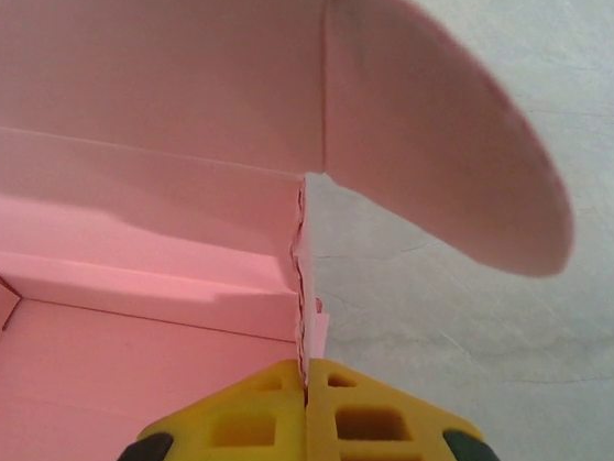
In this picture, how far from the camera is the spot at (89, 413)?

7 inches

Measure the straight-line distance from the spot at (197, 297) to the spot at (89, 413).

3 inches

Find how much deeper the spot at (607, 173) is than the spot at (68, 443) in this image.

2 inches

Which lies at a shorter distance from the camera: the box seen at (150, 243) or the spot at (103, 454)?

the box seen at (150, 243)

